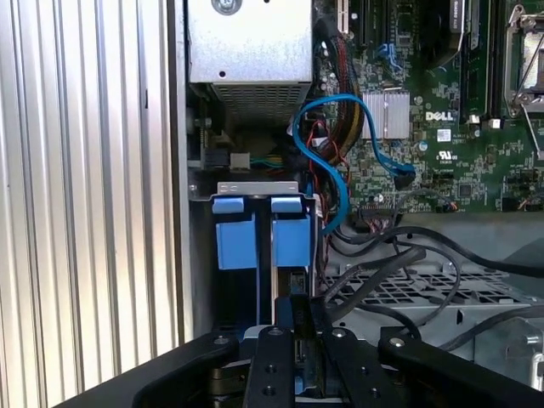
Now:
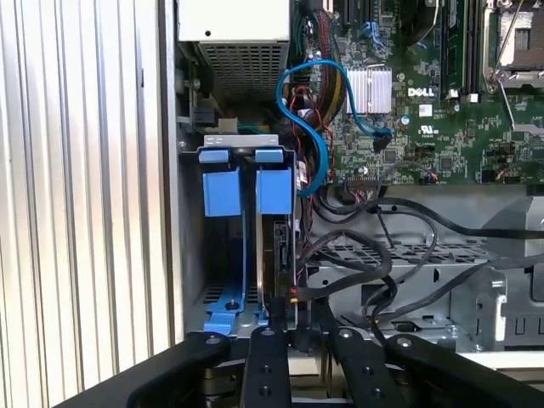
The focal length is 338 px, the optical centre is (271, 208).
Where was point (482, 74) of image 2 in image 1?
[504, 97]
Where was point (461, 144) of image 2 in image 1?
[480, 170]
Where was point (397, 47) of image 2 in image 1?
[414, 69]
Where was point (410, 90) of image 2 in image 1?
[428, 114]
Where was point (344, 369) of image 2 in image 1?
on the gripper
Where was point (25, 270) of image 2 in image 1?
[25, 301]
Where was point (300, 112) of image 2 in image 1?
[314, 142]
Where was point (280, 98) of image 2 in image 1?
[296, 134]
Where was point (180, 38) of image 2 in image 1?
[192, 80]
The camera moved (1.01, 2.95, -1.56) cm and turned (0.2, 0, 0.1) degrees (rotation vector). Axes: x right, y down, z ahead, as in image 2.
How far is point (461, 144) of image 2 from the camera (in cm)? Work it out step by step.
In image 1: (480, 170)
Lens distortion: small
Corrected for the turn = (480, 170) rotated by (-0.2, 0, -0.1) degrees = (480, 171)
Disparity in y = 171 - 144 = 27 px
Pixels from centre = 171 - 208 = -37 px
Depth = (focal length * move down - pixels from centre * move ahead) / disparity = (338 * 2.95 - (-37) * (-1.56)) / 27 = (997.1 - 57.72) / 27 = 939.38 / 27 = 34.8 cm
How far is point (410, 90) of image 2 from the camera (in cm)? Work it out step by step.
In image 1: (428, 114)
Lens distortion: small
Corrected for the turn = (428, 114) rotated by (-0.2, 0, -0.1) degrees = (428, 115)
Disparity in y = 115 - 90 = 25 px
Pixels from centre = 115 - 208 = -93 px
Depth = (focal length * move down - pixels from centre * move ahead) / disparity = (338 * 2.95 - (-93) * (-1.56)) / 25 = (997.1 - 145.08) / 25 = 852.02 / 25 = 34.1 cm
